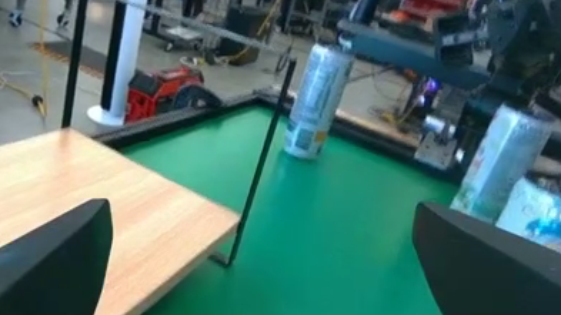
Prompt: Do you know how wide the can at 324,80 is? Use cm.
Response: Just about 5.2 cm.

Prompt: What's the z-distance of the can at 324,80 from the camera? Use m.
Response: I'd estimate 0.588 m.

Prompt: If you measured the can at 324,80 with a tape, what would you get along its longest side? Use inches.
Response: close to 6.0 in

